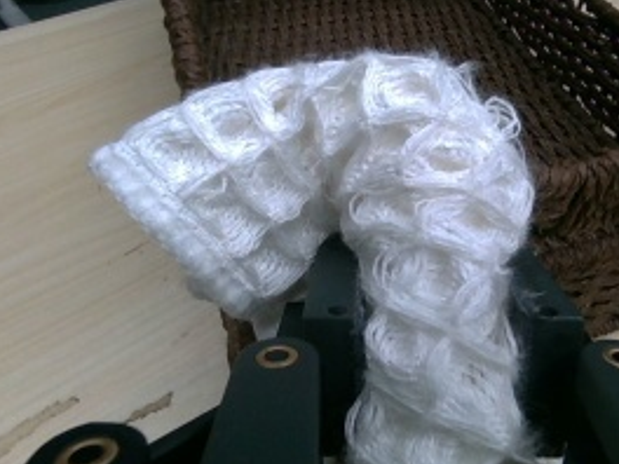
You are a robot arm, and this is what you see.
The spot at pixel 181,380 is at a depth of 0.220 m.
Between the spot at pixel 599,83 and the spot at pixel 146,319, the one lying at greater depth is the spot at pixel 599,83.
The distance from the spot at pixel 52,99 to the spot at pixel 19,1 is 1.895 m.
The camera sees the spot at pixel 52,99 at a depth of 0.356 m.
